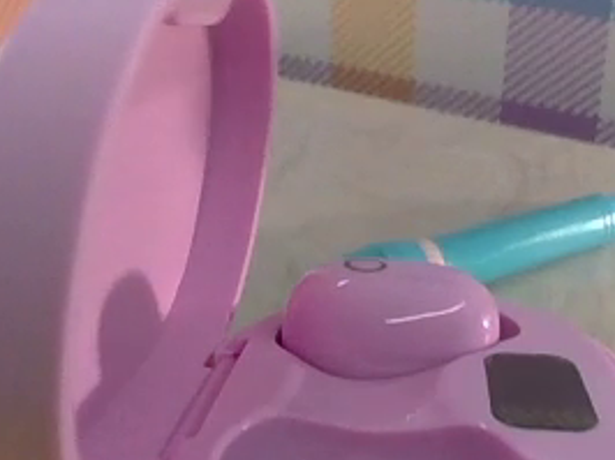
how much further back is the point at x=581, y=116 compared to the point at x=567, y=243
[A] 0.334 m
[B] 0.773 m
[C] 0.508 m
[D] 0.219 m
Answer: D
How far does the point at x=542, y=266 lie from the point of view of this shot?
[A] 1.207 m
[B] 5.778 m
[C] 0.552 m
[D] 2.641 m
Answer: C
depth from camera for the point at x=470, y=8
[A] 0.483 m
[B] 0.770 m
Answer: B
How much farther from the camera is the point at x=525, y=269 than the point at x=28, y=100?
[A] 0.485 m
[B] 0.301 m
Answer: A
How much distance separates the camera from the point at x=479, y=380?
[A] 0.078 m
[B] 0.162 m
Answer: A
Tell me how far it is between the point at x=581, y=116 and the point at x=567, y=243.
[A] 0.256 m
[B] 0.145 m
Answer: A
